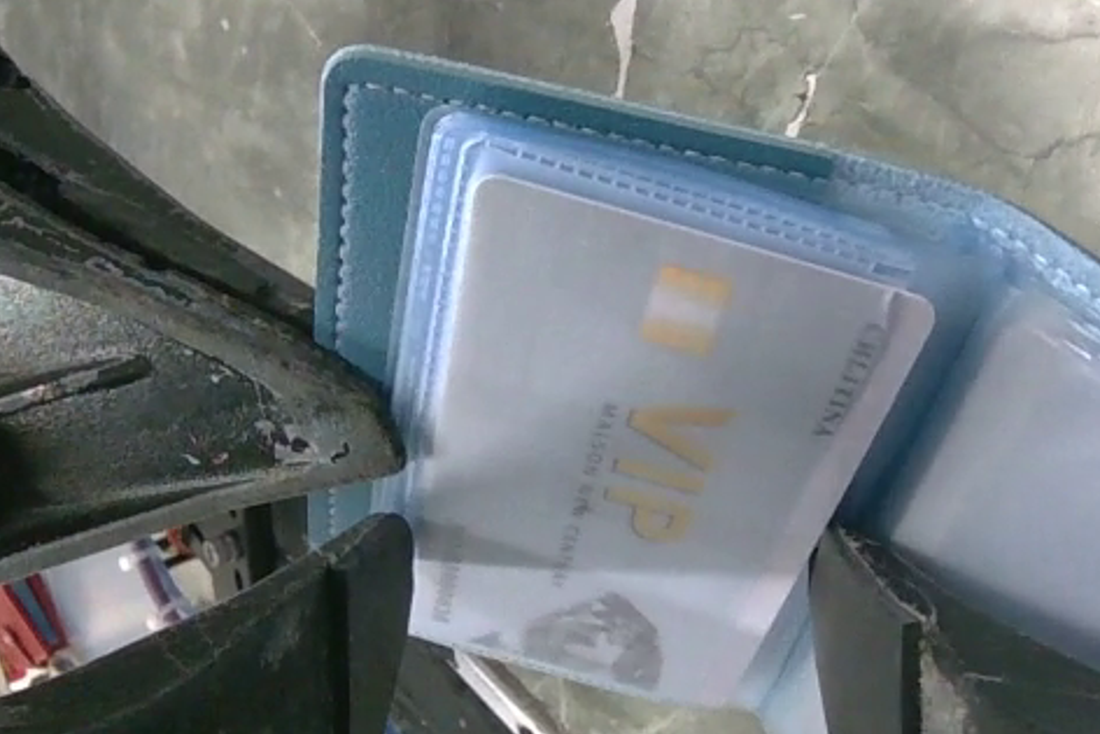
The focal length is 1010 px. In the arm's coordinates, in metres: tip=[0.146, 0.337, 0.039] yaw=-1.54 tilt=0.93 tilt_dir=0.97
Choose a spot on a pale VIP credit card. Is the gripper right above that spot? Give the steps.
Pale VIP credit card: pixel (674, 369)
Spot straight below the gripper: (608, 538)
Error right in the image ≈ 0.019 m
Error up in the image ≈ 0.032 m
Image right, in the arm's axes = (cos(yaw), sin(yaw)) = (cos(-1.54), sin(-1.54)) = (0.031, -1.000)
Image up, in the arm's axes = (-sin(yaw), cos(yaw)) = (1.000, 0.031)
Move = error right × image right + error up × image up = 0.019 × (0.031, -1.000) + 0.032 × (1.000, 0.031) = (0.033, -0.018) m
Goal = tip + move = (0.146, 0.337) + (0.033, -0.018) = (0.179, 0.319) m
Length of the move = √(0.033² + (-0.018)²) = 0.038 m
Lined up (within 0.02 m)? 0.038 ≥ 0.02, so no
